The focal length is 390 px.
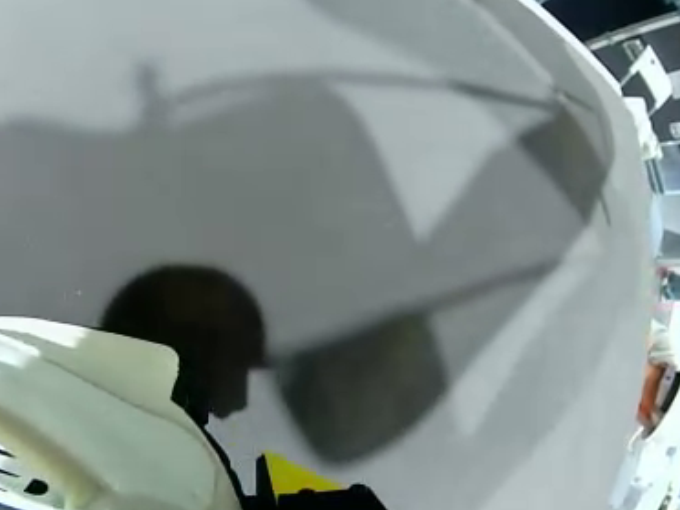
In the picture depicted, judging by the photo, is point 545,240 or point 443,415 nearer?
point 443,415

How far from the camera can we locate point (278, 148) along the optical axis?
0.174 meters

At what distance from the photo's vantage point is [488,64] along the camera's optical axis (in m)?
0.260

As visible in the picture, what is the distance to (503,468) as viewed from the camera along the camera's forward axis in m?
0.248

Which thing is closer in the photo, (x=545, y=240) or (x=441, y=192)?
(x=441, y=192)

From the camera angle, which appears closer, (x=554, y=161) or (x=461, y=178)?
(x=461, y=178)

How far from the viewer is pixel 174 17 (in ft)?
0.506

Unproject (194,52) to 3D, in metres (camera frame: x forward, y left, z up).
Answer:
(0.158, 0.062, 0.100)

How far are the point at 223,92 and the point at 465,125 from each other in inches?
6.00

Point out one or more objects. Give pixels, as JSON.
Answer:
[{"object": "heel wall", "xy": [139, 481]}]

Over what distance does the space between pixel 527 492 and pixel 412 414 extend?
0.624 feet

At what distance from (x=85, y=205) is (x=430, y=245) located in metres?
0.172

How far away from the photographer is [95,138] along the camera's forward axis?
0.135 metres

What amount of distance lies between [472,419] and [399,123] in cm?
18.4

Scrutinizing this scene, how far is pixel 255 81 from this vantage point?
6.72 inches

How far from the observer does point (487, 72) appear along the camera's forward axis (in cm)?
25.7

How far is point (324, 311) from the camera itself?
17.9 centimetres

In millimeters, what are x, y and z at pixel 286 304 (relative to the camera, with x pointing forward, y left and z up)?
(170, 24, -22)
